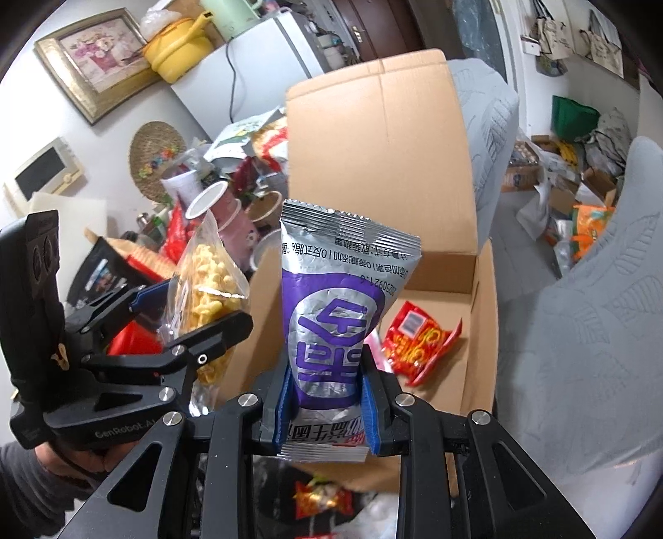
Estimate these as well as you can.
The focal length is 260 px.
(1) does the camera sit more than 90 centimeters from the spot at pixel column 179, row 149
Answer in JSON.
Solution: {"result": false}
(2) Work out how far the spot at pixel column 502, row 115 is from the camera's viewpoint. [centimetres] Answer in JSON.
Solution: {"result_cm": 22.0}
(3) Determine the additional camera distance of the spot at pixel column 229, row 219 over the spot at pixel column 290, row 501. [centimetres] Answer in JSON.
Solution: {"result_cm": 14.5}
(4) Tell which is farther away: the spot at pixel column 301, row 91 or the spot at pixel column 533, row 298. Answer in JSON.
Solution: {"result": "spot at pixel column 533, row 298"}
